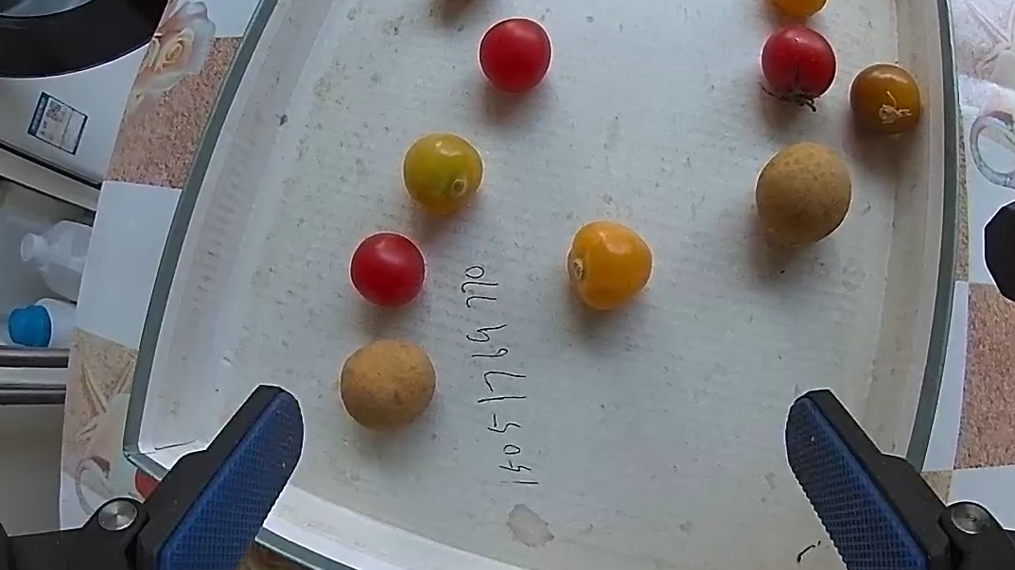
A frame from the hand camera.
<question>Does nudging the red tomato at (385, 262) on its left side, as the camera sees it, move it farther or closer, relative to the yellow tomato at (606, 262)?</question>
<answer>Closer.</answer>
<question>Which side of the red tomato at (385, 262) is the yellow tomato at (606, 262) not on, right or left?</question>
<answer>Left.</answer>
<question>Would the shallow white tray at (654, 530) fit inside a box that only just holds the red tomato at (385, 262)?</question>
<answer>No.</answer>
